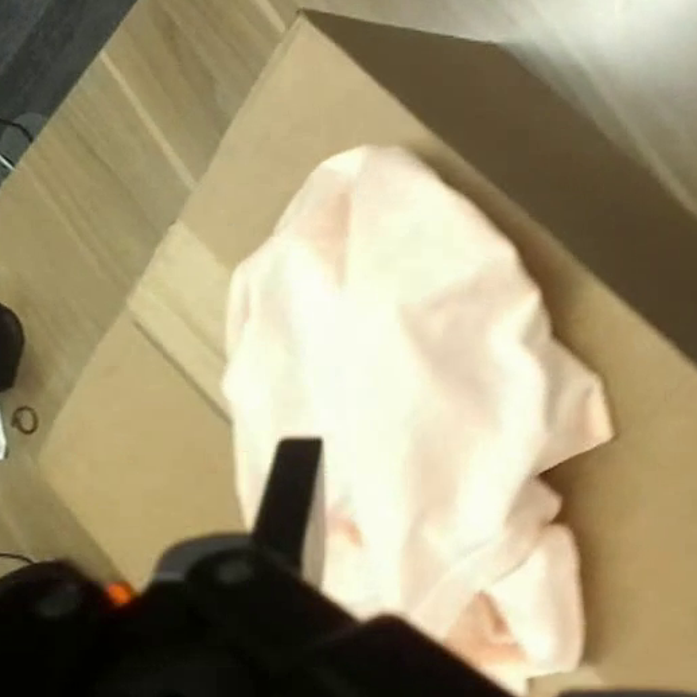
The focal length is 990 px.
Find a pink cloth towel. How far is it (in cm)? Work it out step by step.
Position in the image: (396, 358)
Endpoints: (247, 259), (577, 562)
Apparent size = √((577 - 247)² + (562 - 259)²) = 448 px
Real size ≈ 21.2 cm
Distance from the camera = focal length · real size / apparent size = 990 · 21.2 / 448 = 46.8 cm
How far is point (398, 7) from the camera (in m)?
0.762
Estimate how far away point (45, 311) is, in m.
1.020
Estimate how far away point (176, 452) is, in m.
0.598
